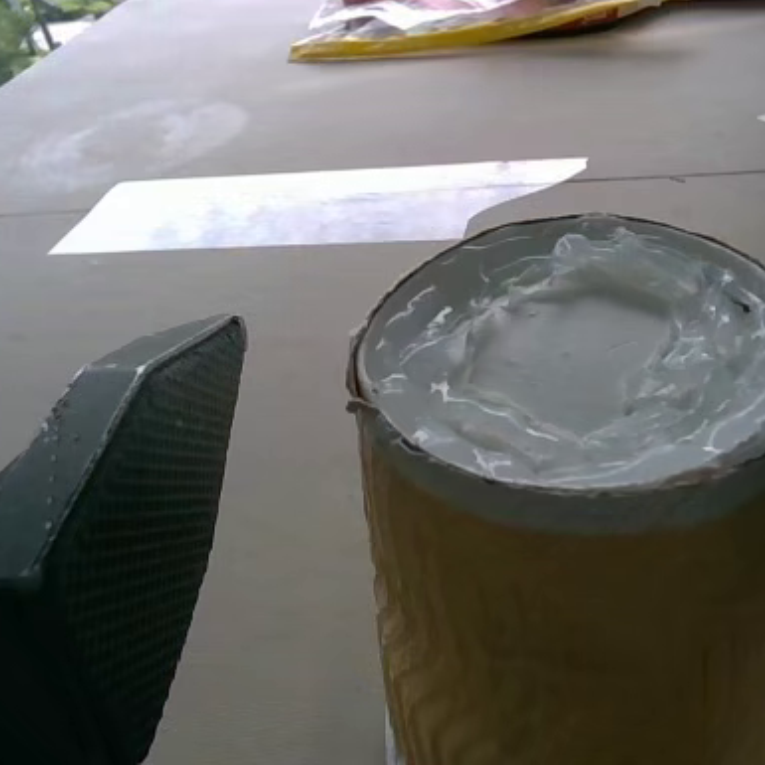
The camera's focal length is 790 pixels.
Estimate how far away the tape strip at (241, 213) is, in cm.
35.5
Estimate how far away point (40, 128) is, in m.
0.464
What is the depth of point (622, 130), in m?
0.364
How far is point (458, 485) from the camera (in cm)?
7.6
